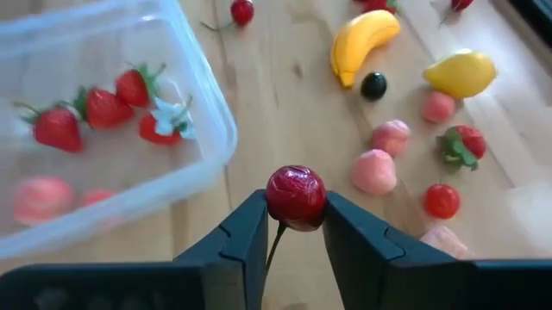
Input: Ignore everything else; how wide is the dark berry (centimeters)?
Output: Roughly 2.2 centimetres
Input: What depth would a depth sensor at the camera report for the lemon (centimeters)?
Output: Roughly 24.0 centimetres
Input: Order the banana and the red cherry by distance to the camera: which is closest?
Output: The red cherry
